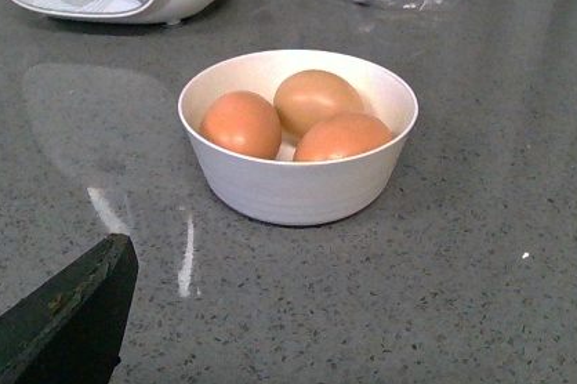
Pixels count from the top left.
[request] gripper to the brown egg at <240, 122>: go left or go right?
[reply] Left.
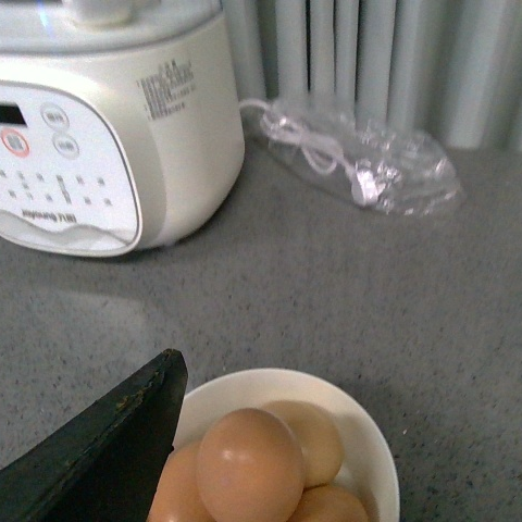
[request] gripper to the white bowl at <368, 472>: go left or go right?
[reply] Right.
